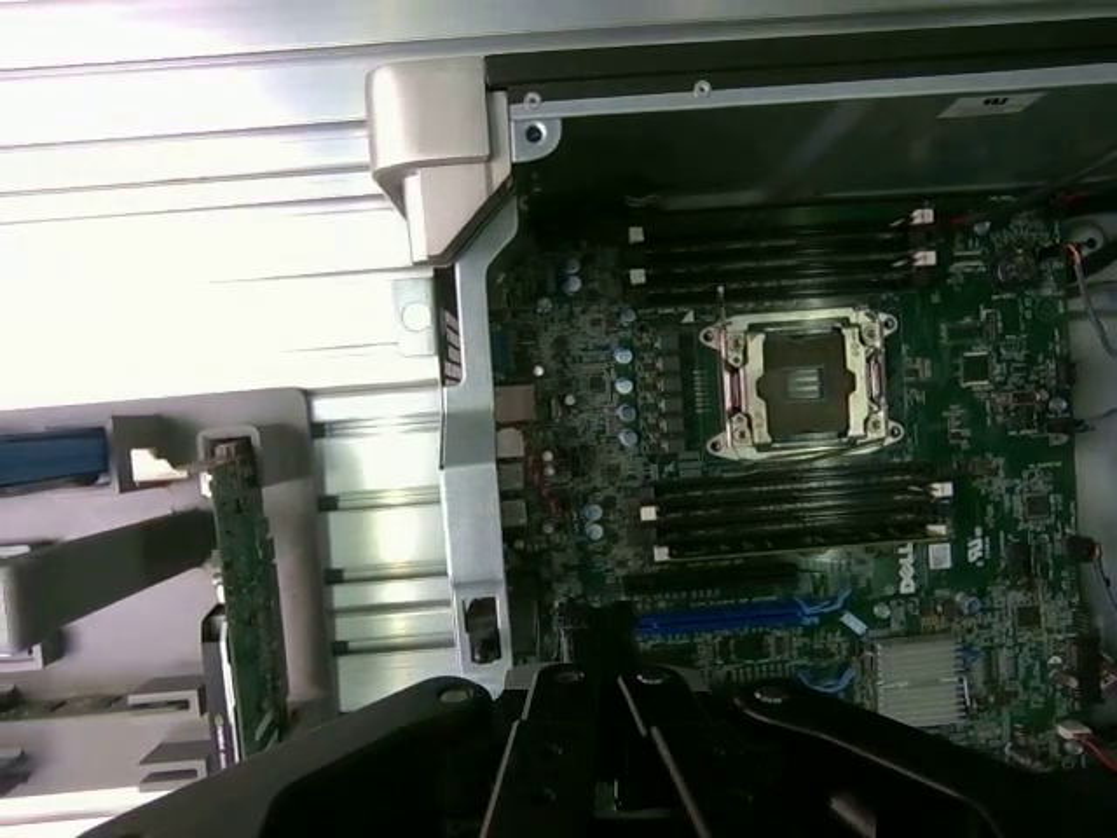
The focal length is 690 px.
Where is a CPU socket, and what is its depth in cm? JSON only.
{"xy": [800, 370], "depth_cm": 34.9}
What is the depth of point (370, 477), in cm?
37.0
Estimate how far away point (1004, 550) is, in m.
0.358
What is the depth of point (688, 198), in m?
0.329
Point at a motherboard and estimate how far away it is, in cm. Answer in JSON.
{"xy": [786, 426], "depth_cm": 35.0}
